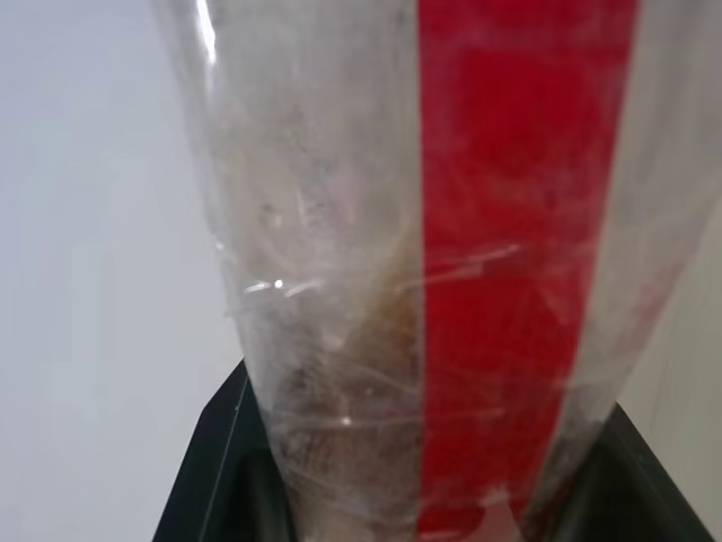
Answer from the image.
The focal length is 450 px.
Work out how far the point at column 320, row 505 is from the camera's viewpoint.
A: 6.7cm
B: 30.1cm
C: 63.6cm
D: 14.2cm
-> A
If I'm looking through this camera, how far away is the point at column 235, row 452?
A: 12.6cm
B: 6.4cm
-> B
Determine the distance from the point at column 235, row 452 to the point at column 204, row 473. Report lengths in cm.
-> 0.5cm
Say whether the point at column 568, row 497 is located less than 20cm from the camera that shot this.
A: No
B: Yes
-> B
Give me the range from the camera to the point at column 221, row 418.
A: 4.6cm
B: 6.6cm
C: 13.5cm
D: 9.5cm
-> B
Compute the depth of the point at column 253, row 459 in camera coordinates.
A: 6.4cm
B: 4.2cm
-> A
